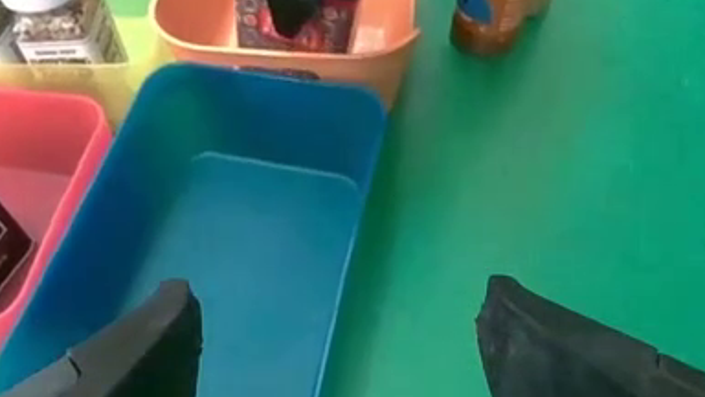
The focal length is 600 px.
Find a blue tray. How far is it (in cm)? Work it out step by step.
Pixel: (223, 293)
Edges: (70, 226), (339, 294)
Size in the image = sqrt((339 - 70)**2 + (294 - 226)**2) = 277 px
Physical size ~ 13.9 cm
Depth = focal length * physical size / size in the image = 600 * 13.9 / 277 = 30.1 cm
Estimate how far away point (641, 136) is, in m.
0.344
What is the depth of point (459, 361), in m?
0.289
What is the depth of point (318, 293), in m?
0.315
